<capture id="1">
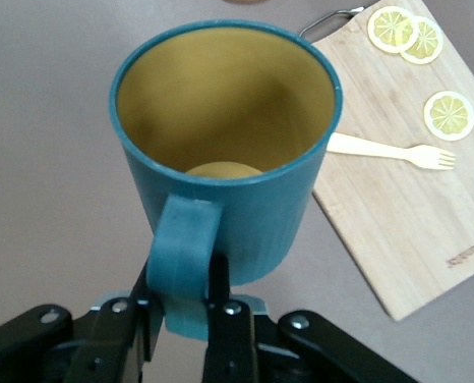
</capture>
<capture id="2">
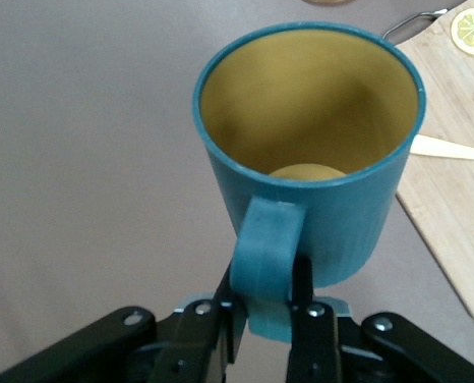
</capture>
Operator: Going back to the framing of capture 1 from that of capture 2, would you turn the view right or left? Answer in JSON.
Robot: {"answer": "right"}
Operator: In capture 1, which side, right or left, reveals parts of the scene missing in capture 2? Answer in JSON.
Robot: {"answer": "right"}
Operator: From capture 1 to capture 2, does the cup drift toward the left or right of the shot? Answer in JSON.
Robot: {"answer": "right"}
